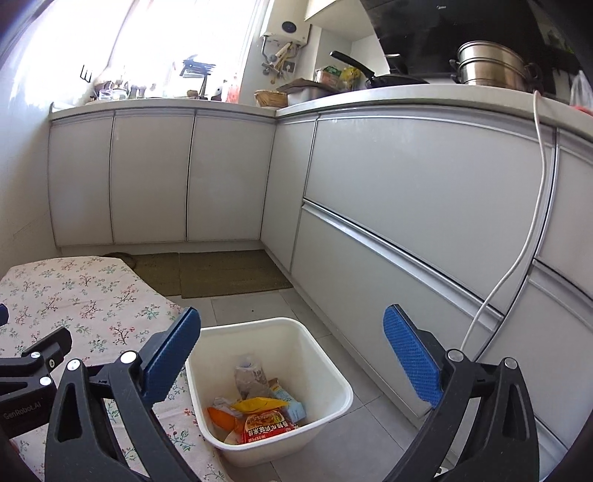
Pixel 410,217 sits 43.4 centimeters from the camera.
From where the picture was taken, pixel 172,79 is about 111.7 centimeters away.
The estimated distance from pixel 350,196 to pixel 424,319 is 37.1 centimeters.
